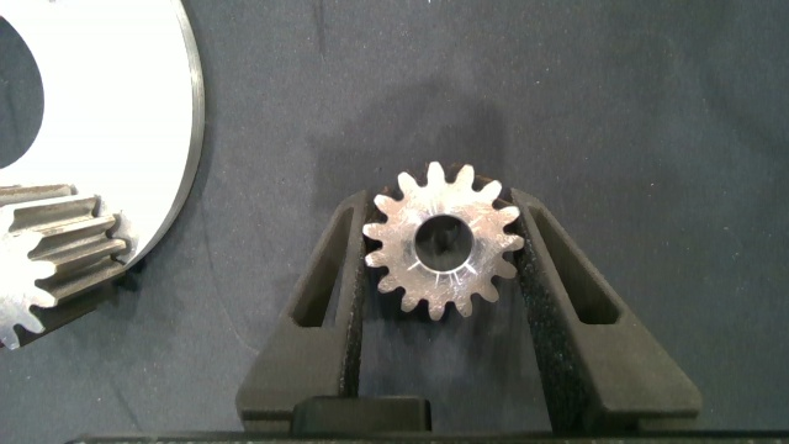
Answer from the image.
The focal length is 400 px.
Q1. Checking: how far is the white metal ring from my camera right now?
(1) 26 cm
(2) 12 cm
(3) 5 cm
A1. 2

